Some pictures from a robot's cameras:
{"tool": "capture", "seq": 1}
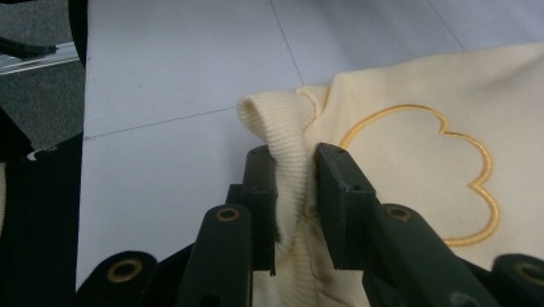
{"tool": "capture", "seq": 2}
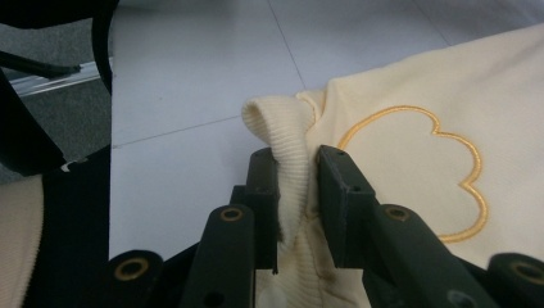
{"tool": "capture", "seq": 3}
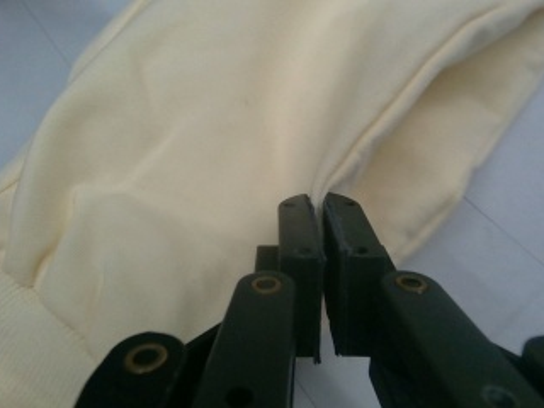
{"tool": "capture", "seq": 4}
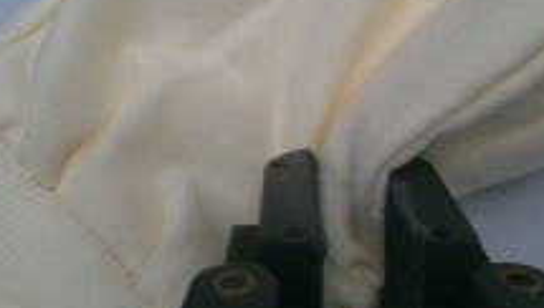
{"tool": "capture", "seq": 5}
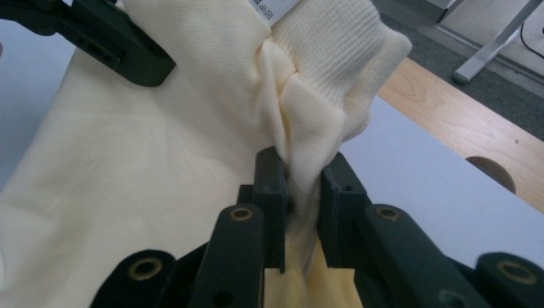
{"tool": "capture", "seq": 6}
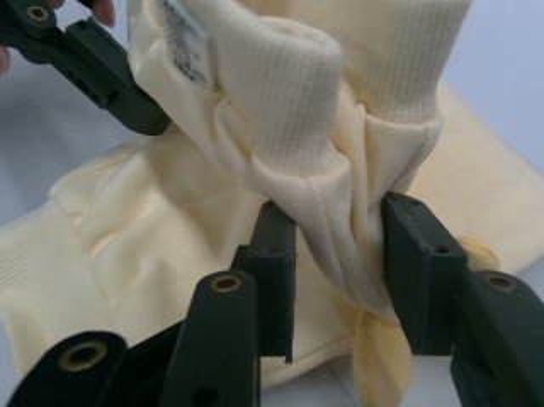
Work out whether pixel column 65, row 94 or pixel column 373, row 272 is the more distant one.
pixel column 65, row 94

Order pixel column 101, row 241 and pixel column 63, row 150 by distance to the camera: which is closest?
pixel column 101, row 241

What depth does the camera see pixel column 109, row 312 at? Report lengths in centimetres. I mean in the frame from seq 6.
13.2 cm

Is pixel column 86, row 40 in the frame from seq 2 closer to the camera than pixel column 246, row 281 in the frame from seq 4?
no

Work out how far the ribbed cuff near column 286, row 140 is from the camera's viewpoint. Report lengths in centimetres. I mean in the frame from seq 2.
9.6 cm

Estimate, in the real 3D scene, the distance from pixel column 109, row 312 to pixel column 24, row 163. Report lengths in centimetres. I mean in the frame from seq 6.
12.7 cm

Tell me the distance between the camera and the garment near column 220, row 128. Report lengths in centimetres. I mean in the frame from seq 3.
13.4 cm

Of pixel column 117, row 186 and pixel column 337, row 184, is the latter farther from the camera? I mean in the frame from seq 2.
no

